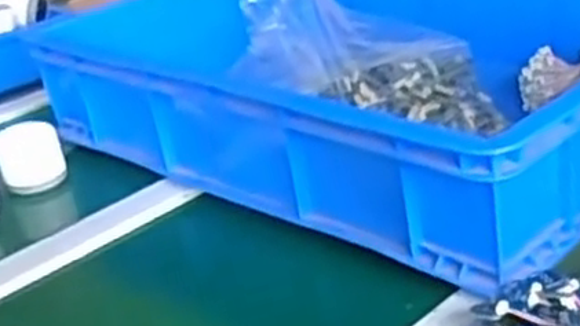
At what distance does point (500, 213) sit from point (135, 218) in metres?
0.362

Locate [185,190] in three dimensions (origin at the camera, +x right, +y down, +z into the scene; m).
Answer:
(-0.094, 0.025, 0.843)

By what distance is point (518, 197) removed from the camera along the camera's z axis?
58.9 cm

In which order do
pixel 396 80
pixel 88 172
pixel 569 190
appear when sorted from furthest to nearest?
pixel 88 172 > pixel 396 80 > pixel 569 190

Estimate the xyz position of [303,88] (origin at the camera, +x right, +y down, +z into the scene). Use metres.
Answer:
(0.013, -0.069, 0.854)

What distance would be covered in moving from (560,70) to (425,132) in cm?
32.1

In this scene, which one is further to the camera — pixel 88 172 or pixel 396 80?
pixel 88 172

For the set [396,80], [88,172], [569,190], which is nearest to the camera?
[569,190]

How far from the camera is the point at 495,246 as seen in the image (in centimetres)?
59.2

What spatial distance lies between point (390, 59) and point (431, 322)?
354mm

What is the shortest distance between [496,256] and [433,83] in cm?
28.5

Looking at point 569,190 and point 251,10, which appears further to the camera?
point 251,10

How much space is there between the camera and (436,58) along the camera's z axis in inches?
34.97

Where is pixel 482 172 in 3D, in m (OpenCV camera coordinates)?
(0.122, 0.006, 0.568)

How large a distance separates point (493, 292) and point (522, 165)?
0.094 meters

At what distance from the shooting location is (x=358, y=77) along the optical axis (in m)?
0.875

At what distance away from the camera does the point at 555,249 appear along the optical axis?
63.1cm

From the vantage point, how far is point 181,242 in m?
0.883

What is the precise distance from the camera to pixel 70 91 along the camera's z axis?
3.098 ft

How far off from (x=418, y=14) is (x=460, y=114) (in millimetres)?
273

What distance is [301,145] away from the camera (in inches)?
28.27

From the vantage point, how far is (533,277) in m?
0.604
